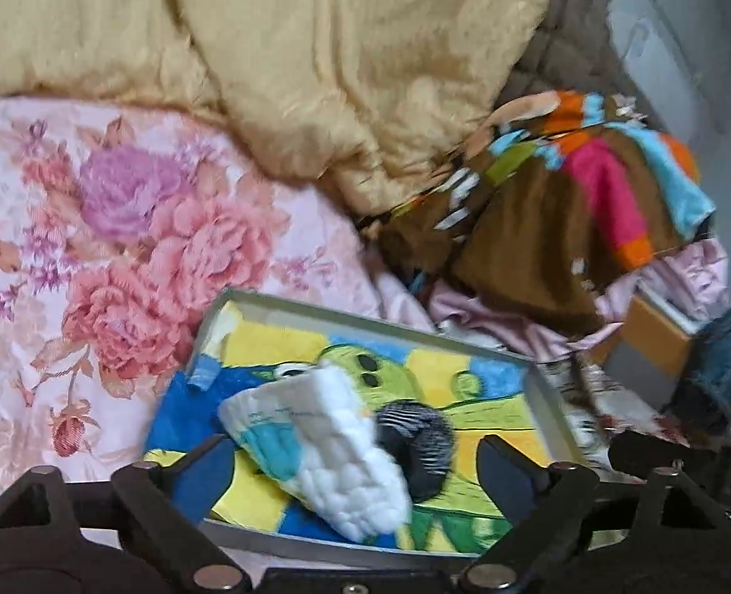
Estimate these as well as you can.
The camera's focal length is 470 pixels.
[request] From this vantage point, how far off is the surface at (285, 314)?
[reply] In camera coordinates, the surface at (285, 314) has a depth of 453 mm.
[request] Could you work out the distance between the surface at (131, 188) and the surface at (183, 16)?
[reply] The distance of the surface at (131, 188) from the surface at (183, 16) is about 289 mm.
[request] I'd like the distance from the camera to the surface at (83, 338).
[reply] The camera sees the surface at (83, 338) at a depth of 336 mm.
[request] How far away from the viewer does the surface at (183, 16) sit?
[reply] The distance between the lens and the surface at (183, 16) is 522 mm.
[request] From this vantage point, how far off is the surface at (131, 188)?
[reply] As far as I can tell, the surface at (131, 188) is 432 mm from the camera.
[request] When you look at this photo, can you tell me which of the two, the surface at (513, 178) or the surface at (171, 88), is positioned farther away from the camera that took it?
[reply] Of the surface at (513, 178) and the surface at (171, 88), the more distant from the viewpoint is the surface at (513, 178).
